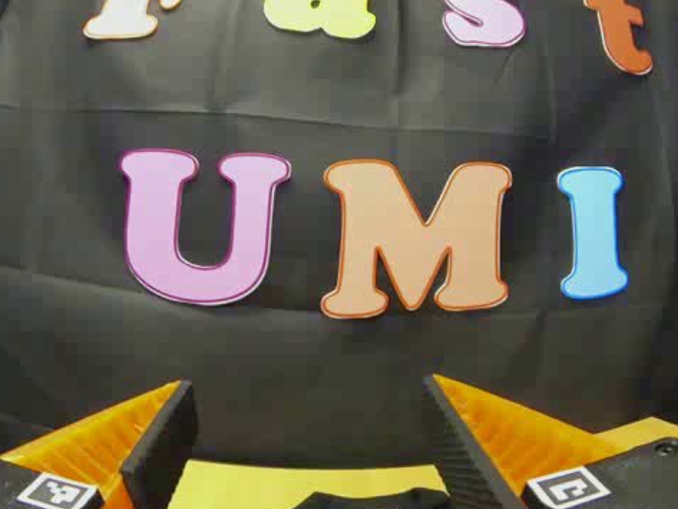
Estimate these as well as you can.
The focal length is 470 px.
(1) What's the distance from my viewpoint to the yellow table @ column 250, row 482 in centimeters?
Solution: 66.5 cm.
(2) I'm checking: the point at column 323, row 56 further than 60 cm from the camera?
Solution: Yes.
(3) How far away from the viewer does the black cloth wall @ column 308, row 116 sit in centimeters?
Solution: 75.2 cm.
